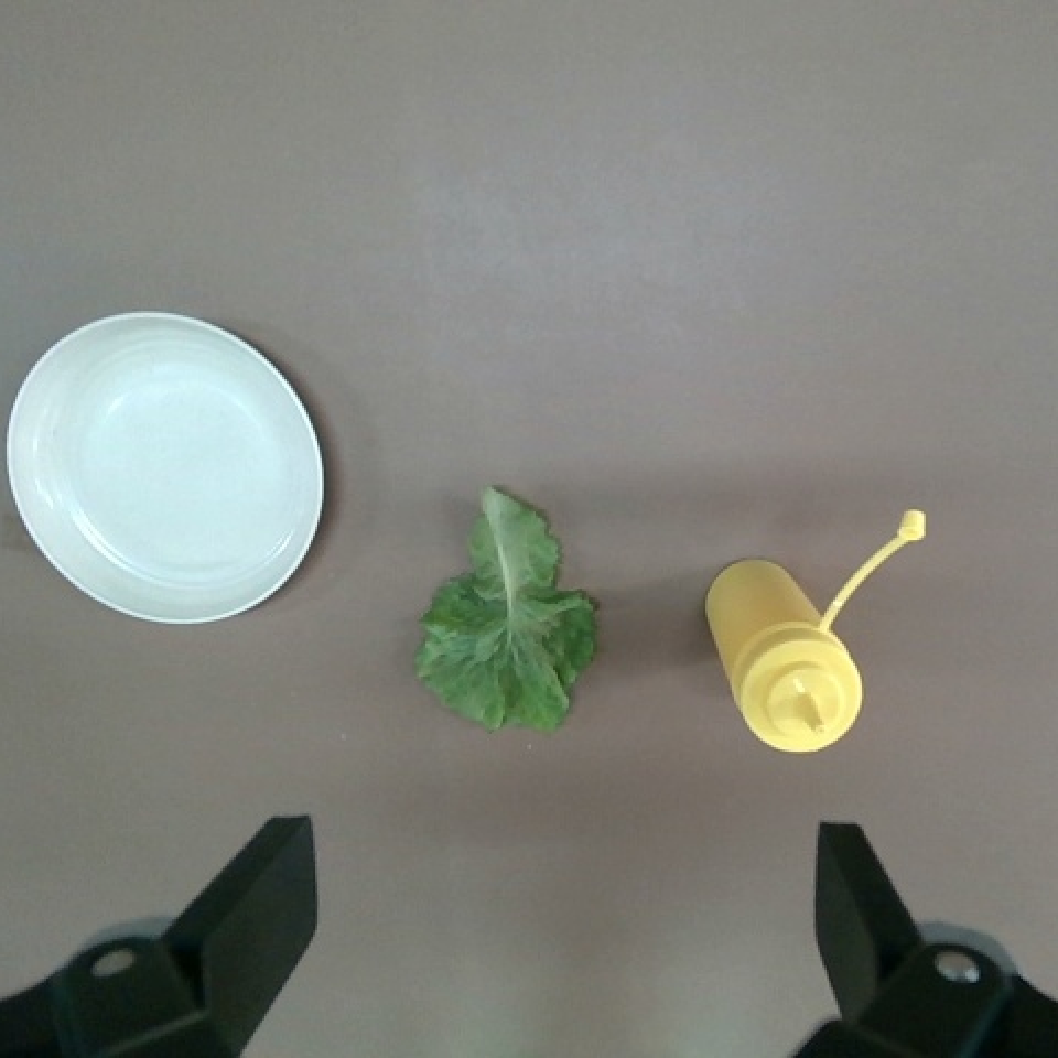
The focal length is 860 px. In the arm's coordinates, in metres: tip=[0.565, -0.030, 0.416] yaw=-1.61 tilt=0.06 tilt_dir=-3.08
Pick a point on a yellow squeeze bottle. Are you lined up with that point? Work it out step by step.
Yellow squeeze bottle: pixel (794, 677)
Spot straight below the gripper: (605, 514)
Offset right in the image: about 0.094 m
Offset up in the image: about -0.056 m
Image right, in the arm's axes = (cos(yaw), sin(yaw)) = (cos(-1.61), sin(-1.61)) = (-0.039, -0.999)
Image up, in the arm's axes = (-sin(yaw), cos(yaw)) = (0.999, -0.039)
Move = offset right * image right + offset up * image up = 0.094 * (-0.039, -0.999) + (-0.056) * (0.999, -0.039) = (-0.060, -0.092) m
Goal = tip + move = (0.565, -0.030) + (-0.060, -0.092) = (0.505, -0.122) m
Distance to move = sqrt((-0.060)^2 + (-0.092)^2) = 0.110 m
Lined up (within 0.02 m)? 0.110 >= 0.02, so no
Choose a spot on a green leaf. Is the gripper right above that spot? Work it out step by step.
Green leaf: pixel (510, 640)
Spot straight below the gripper: (605, 514)
Offset right in the image: about -0.065 m
Offset up in the image: about -0.081 m
Image right, in the arm's axes = (cos(yaw), sin(yaw)) = (cos(-1.61), sin(-1.61)) = (-0.039, -0.999)
Image up, in the arm's axes = (-sin(yaw), cos(yaw)) = (0.999, -0.039)
Move = offset right * image right + offset up * image up = -0.065 * (-0.039, -0.999) + (-0.081) * (0.999, -0.039) = (-0.078, 0.068) m
Goal = tip + move = (0.565, -0.030) + (-0.078, 0.068) = (0.487, 0.038) m
Distance to move = sqrt((-0.078)^2 + 0.068^2) = 0.103 m
Lined up (within 0.02 m)? 0.103 >= 0.02, so no
